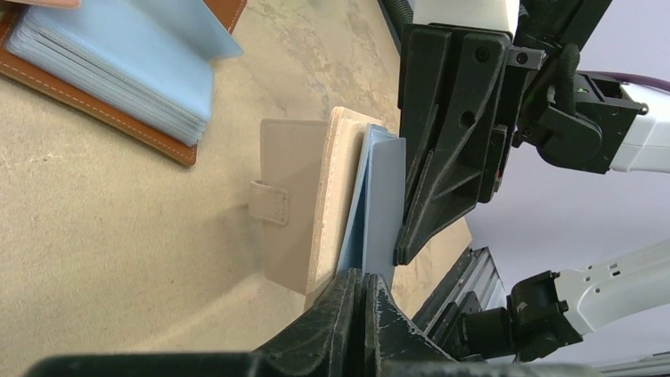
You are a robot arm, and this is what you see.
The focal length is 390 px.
**Question:** Is the target, the brown wallet at pixel (67, 91), left or right of where the fingers are?
**Answer:** left

**Question:** How far ahead of your fingertips is the brown wallet at pixel (67, 91), counting only the way the gripper faces? Round it.
**Answer:** 9 centimetres

